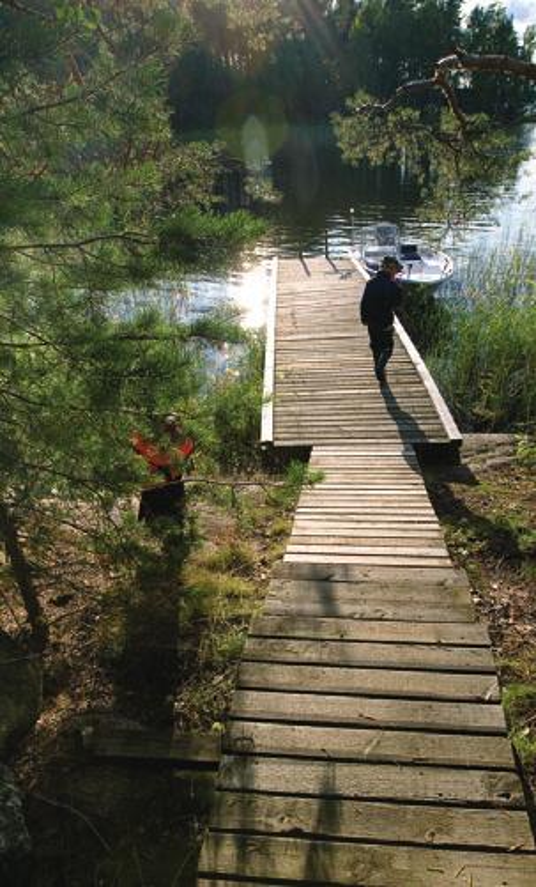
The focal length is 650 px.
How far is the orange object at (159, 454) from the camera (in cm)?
398.8
